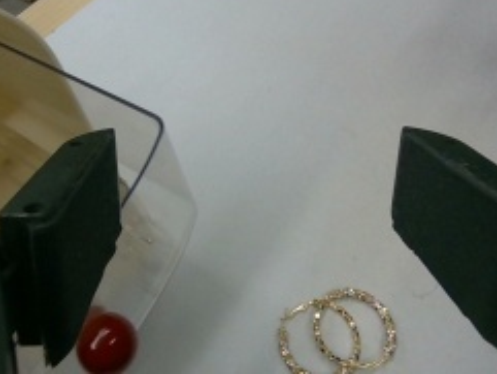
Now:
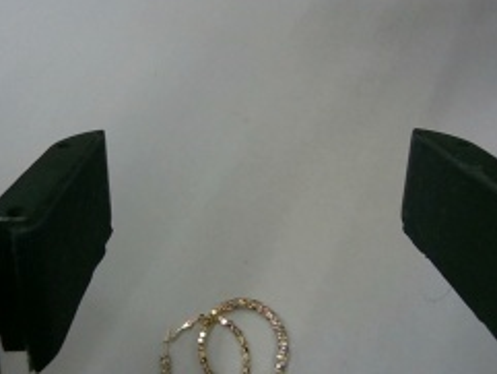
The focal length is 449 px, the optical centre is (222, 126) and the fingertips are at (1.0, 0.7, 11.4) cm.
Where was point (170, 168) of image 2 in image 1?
[283, 172]
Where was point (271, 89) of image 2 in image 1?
[375, 109]
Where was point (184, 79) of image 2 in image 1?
[294, 96]
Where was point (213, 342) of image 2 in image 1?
[326, 324]
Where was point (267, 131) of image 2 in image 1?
[372, 145]
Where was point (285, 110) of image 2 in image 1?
[389, 128]
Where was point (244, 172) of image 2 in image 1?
[352, 180]
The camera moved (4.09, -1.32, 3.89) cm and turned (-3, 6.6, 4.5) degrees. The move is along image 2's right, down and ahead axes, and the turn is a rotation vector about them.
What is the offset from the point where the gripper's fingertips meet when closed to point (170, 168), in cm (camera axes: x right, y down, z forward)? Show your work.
Same point in image 1: (283, 172)
Lens distortion: small
With the camera's turn undone = (283, 172) rotated by (3, -6.6, -4.5) degrees = (233, 145)
Disparity in x = 233 − 170 = 63 px
Pixels from centre = 233 − 222 = 11 px
Depth = (focal length × move right − pixels from centre × move ahead) ÷ disparity = (449 × 4.09 − 11 × 3.89) ÷ 63 = (1836.41 − 42.79) ÷ 63 = 1793.62 ÷ 63 = 28.5 cm
Right of the camera = (x − centre x) × depth ÷ focal length = (170 − 222) × 28.5 ÷ 449 = -3.3 cm
Down from the camera = (y − centre y) × depth ÷ focal length = (168 − 126) × 28.5 ÷ 449 = 2.7 cm
Offset = (right, down, depth) − fingertips = (-3.3, 2.7, 28.5) − (1.0, 0.7, 11.4) = (-4.3, 2.0, 17.1) cm
If I closed now, would that point be between the fingertips? no
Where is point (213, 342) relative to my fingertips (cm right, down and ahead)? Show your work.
Same point in image 1: (326, 324)
Lens distortion: small
With the camera's turn undone = (326, 324) rotated by (3, -6.6, -4.5) degrees = (285, 286)
Disparity in x = 285 − 213 = 72 px
Pixels from centre = 285 − 222 = 63 px
Depth = (focal length × move right − pixels from centre × move ahead) ÷ disparity = (449 × 4.09 − 63 × 3.89) ÷ 72 = (1836.41 − 245.07) ÷ 72 = 1591.34 ÷ 72 = 22.1 cm
Right of the camera = (x − centre x) × depth ÷ focal length = (213 − 222) × 22.1 ÷ 449 = -0.4 cm
Down from the camera = (y − centre y) × depth ÷ focal length = (342 − 126) × 22.1 ÷ 449 = 10.6 cm
Offset = (right, down, depth) − fingertips = (-0.4, 10.6, 22.1) − (1.0, 0.7, 11.4) = (-1.4, 9.9, 10.7) cm
If I closed now, would that point be between the fingertips? no
